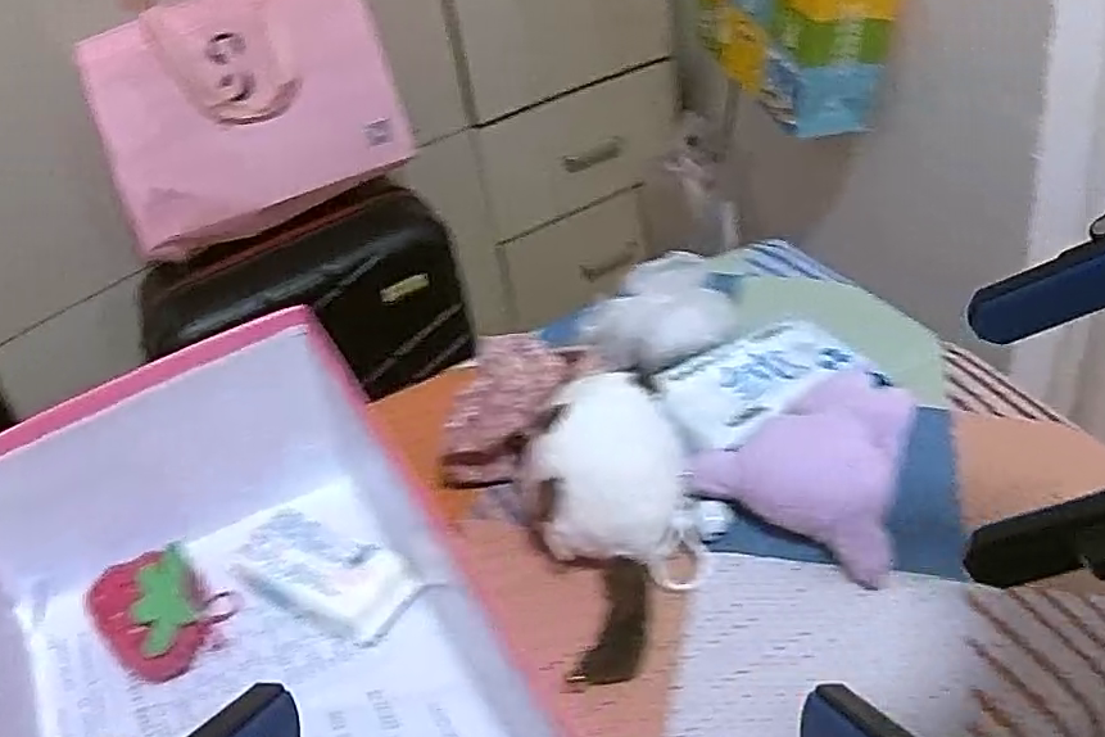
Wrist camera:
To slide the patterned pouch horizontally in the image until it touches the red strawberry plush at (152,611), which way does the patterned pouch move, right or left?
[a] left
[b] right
[a]

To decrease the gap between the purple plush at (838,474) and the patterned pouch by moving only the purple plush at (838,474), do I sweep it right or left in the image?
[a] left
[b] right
[a]

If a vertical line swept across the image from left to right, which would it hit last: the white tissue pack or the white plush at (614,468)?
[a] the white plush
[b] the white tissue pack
[a]

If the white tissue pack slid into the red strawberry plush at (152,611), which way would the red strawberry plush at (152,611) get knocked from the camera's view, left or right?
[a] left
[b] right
[a]

